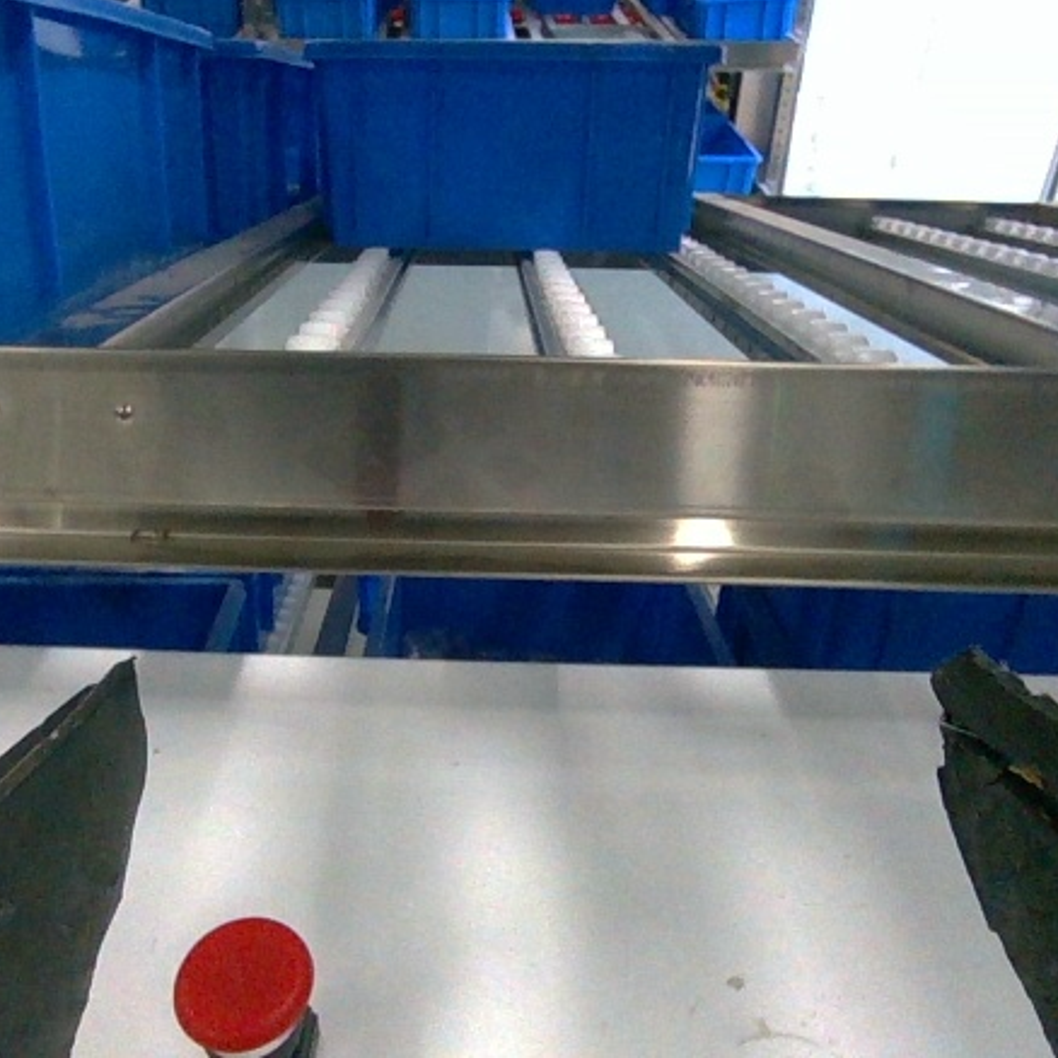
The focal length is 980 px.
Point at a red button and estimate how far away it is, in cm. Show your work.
Position in the image: (245, 989)
Edges: (175, 987), (312, 987)
Span in the image = 312 - 175 = 137 px
Actual span ≈ 3.6 cm
Distance = focal length * actual span / span in the image = 980 * 3.6 / 137 = 25.8 cm
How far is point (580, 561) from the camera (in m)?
0.417
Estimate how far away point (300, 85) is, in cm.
92.5
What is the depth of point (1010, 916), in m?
0.090
